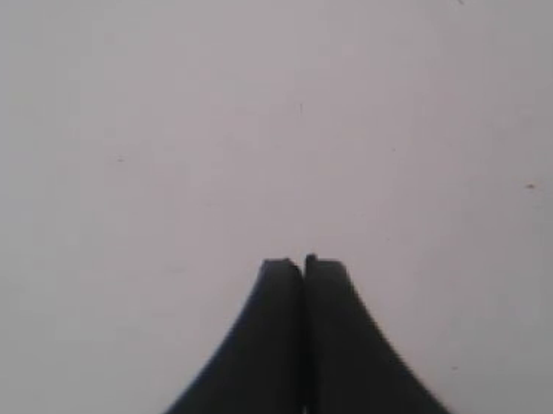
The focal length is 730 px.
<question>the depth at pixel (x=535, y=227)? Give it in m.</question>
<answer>about 0.277m</answer>
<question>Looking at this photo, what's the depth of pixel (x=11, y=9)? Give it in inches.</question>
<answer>about 15.9in</answer>
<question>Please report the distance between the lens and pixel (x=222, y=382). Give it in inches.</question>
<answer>about 3.3in</answer>
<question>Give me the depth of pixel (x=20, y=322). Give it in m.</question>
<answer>about 0.264m</answer>
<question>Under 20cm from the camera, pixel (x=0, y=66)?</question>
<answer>no</answer>
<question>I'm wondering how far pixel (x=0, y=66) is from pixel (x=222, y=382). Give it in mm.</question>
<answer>about 325mm</answer>
